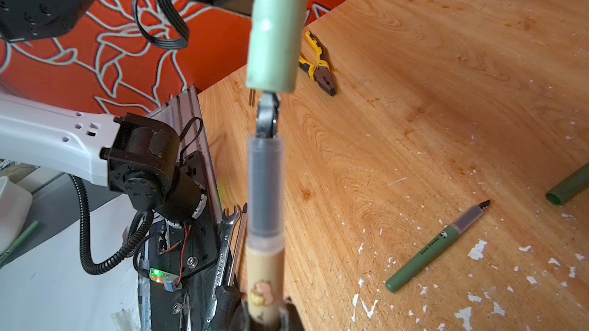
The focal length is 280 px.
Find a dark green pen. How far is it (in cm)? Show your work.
Position in the image: (445, 238)
Edge pixels: (388, 290), (487, 200)
Apparent size = sqrt((487 - 388)**2 + (290 - 200)**2) = 134 px
Real size ~ 12.3 cm
Depth = focal length * real size / apparent size = 280 * 12.3 / 134 = 25.7 cm
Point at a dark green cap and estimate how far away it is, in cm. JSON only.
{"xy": [585, 175], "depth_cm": 23.9}
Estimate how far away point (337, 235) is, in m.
0.306
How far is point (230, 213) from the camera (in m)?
0.383
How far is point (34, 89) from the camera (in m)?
0.553
